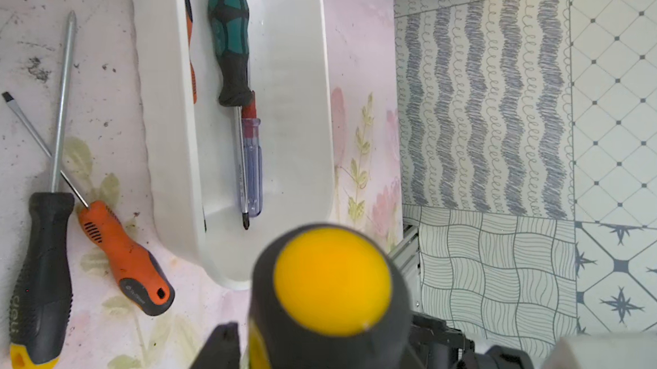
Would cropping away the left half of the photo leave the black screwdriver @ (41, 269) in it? No
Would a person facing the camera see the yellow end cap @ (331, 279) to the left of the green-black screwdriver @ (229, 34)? Yes
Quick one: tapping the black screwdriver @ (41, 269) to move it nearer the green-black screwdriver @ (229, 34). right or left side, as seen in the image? Left
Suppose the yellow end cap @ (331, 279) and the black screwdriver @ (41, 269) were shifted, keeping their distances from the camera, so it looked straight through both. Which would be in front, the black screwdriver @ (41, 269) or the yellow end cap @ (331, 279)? The yellow end cap
